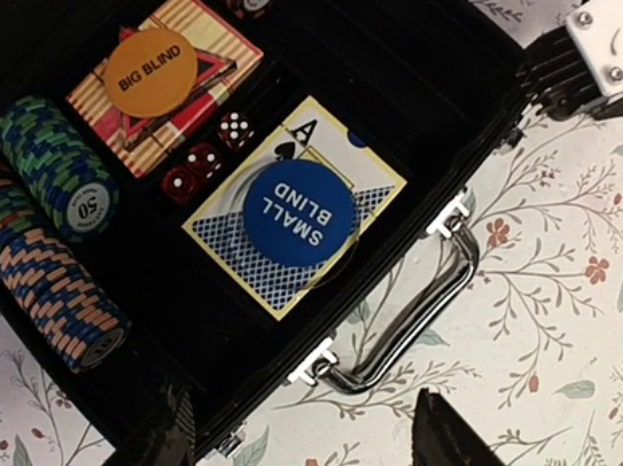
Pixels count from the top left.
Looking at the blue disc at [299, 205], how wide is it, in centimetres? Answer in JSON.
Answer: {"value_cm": 4.7}
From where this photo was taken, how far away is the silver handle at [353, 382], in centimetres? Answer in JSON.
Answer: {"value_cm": 20.7}
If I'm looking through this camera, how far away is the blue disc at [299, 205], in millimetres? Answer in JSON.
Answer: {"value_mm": 200}
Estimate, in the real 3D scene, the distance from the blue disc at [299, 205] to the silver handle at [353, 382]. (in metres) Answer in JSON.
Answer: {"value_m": 0.091}
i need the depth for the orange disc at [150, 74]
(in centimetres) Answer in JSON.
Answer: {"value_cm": 21.0}
